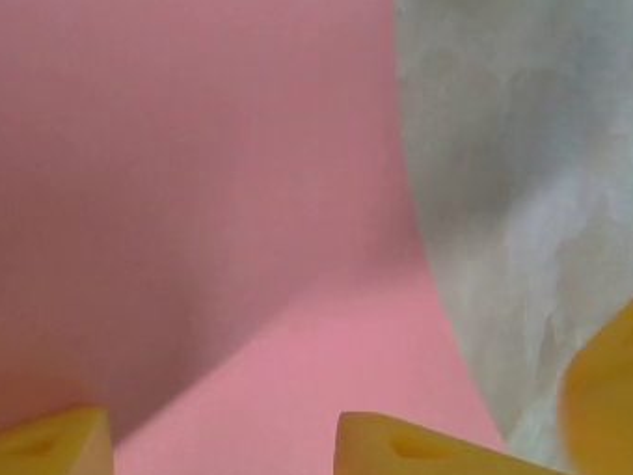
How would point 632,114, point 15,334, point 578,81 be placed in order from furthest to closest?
point 632,114
point 578,81
point 15,334

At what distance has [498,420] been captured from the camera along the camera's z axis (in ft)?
0.59

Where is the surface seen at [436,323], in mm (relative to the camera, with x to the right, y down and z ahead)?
(23, 17, 152)

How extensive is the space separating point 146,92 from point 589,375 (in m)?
0.07

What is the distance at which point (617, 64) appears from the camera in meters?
0.19

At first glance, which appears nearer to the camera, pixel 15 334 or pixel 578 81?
pixel 15 334

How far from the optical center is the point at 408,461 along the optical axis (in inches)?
3.12

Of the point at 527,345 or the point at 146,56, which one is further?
the point at 527,345

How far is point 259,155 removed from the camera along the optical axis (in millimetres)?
107

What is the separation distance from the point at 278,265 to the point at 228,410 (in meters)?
0.02

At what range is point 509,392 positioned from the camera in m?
0.18

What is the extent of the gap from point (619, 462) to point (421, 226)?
0.06 metres

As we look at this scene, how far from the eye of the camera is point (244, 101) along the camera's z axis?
0.10m

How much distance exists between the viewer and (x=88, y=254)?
0.290ft

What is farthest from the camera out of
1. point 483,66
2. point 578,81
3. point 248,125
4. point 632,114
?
point 632,114

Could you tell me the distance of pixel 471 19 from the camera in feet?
0.46

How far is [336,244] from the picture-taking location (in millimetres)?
124

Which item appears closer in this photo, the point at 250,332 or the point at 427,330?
the point at 250,332

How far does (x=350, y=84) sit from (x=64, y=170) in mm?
53

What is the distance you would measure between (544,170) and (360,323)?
6.7 centimetres

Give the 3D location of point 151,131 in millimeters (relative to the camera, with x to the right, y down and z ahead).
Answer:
(-21, -14, 92)

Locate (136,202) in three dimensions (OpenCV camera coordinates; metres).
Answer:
(-0.023, -0.005, 0.092)

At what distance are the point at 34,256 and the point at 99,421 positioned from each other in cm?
2.1
